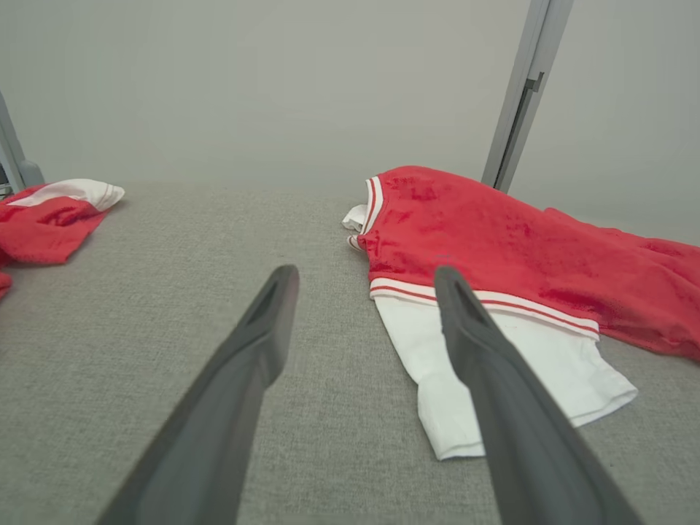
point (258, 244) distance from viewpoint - 13.2 inches.
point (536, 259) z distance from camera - 11.4 inches.
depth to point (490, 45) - 23.0 inches.
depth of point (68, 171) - 31.7 inches.
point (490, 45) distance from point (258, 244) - 21.4 inches.
